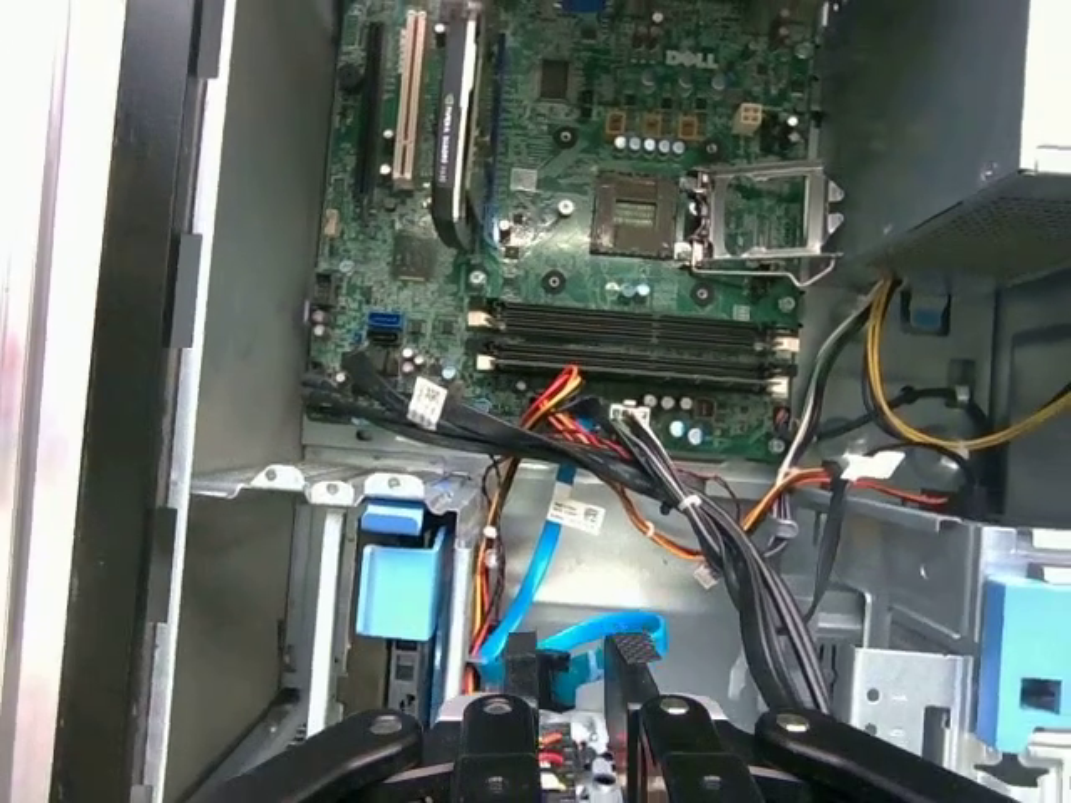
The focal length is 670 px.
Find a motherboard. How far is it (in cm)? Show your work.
Position in the image: (529, 146)
Edge pixels: (327, 187), (808, 236)
Size in pixels = √((808 − 327)² + (236 − 187)²) = 483 px
Physical size ≈ 24.1 cm
Depth = focal length × physical size / size in pixels = 670 × 24.1 / 483 = 33.4 cm
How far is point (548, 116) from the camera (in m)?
0.339
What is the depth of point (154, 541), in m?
0.180
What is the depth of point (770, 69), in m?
0.338
